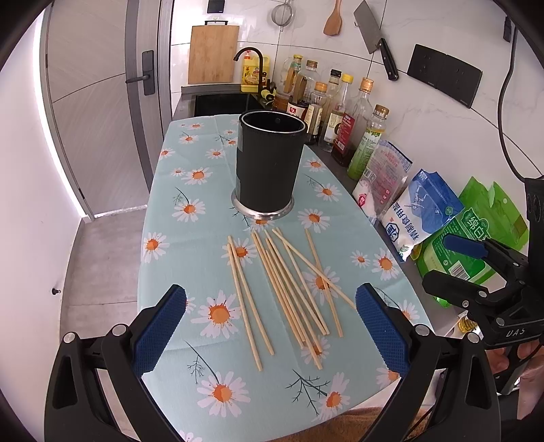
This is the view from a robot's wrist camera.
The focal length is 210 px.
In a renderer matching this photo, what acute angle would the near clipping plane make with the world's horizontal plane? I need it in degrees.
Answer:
43
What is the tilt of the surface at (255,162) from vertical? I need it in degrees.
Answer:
1
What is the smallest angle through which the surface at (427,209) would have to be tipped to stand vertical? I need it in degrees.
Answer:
22
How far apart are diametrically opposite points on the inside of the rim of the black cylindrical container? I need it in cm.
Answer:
10
